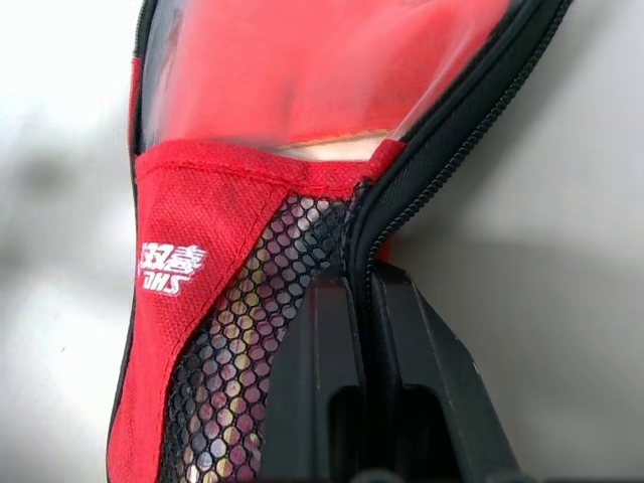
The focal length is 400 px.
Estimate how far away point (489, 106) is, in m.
0.083
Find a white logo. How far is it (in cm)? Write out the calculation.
Pixel: (168, 266)
Opposite edges: (169, 294), (173, 246)
Size in the image = √((173 − 169)² + (294 − 246)²) = 48 px
Physical size ≈ 1.4 cm
Distance from the camera = focal length × physical size ÷ size in the image = 400 × 1.4 ÷ 48 = 11.7 cm
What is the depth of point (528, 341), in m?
0.103
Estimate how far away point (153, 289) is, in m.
0.109
